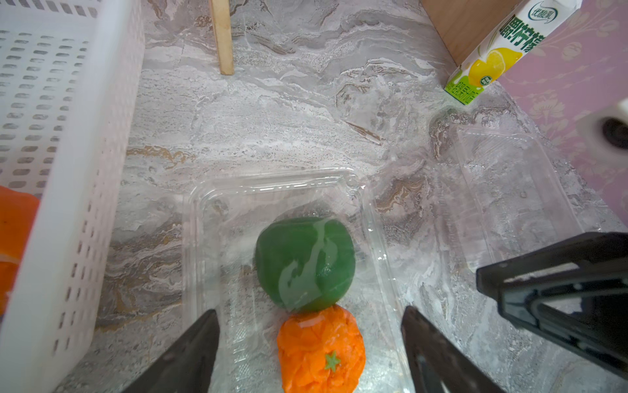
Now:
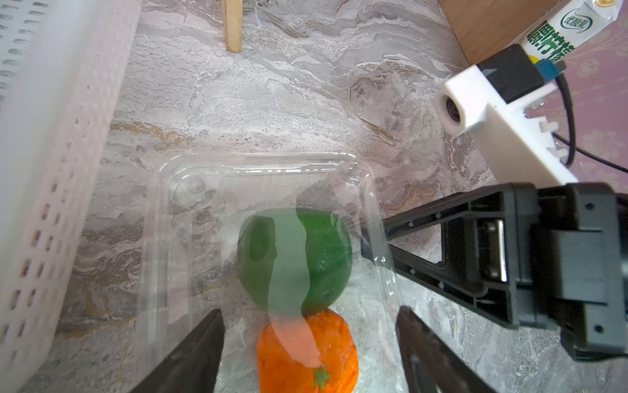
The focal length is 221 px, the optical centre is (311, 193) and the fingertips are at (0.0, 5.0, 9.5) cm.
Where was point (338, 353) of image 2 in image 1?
[345, 341]
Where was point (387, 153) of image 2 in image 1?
[374, 152]
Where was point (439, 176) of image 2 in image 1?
[425, 169]
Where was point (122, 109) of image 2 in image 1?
[135, 136]
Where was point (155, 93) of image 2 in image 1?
[161, 120]
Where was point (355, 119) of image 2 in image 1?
[342, 123]
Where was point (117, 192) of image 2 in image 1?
[136, 208]
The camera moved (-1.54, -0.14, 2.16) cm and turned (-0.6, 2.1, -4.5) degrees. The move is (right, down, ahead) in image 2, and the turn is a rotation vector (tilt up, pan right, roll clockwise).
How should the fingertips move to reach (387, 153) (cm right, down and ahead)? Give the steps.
In image 1: (374, 152)
Lens distortion: small
With the camera's turn undone = (374, 152) rotated by (0.6, -2.1, 4.5) degrees = (369, 155)
Shift in x = 369 - 387 = -18 px
Pixels from centre = 369 - 311 = 58 px
Depth = (focal length * move right - pixels from centre * move ahead) / shift = (221 * (-1.54) - 58 * 2.16) / (-18) = (-340.34 - 125.28) / (-18) = -465.62 / (-18) = 25.9 cm
Right of the camera ~ 8.9 cm
Down from the camera ~ -4.3 cm
Offset = (right, down, depth) - fingertips = (8.9, -4.3, 25.9) - (0.0, 5.0, 9.5) = (8.9, -9.3, 16.4) cm
Between the fingers? no
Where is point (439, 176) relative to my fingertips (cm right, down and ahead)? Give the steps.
In image 1: (425, 169)
Lens distortion: small
With the camera's turn undone = (425, 169) rotated by (0.6, -2.1, 4.5) degrees = (417, 176)
Shift in x = 417 - 439 = -22 px
Pixels from centre = 417 - 311 = 106 px
Depth = (focal length * move right - pixels from centre * move ahead) / shift = (221 * (-1.54) - 106 * 2.16) / (-22) = (-340.34 - 228.96) / (-22) = -569.3 / (-22) = 25.9 cm
Right of the camera ~ 15.0 cm
Down from the camera ~ -1.8 cm
Offset = (right, down, depth) - fingertips = (15.0, -1.8, 25.9) - (0.0, 5.0, 9.5) = (15.0, -6.8, 16.4) cm
Between the fingers? no
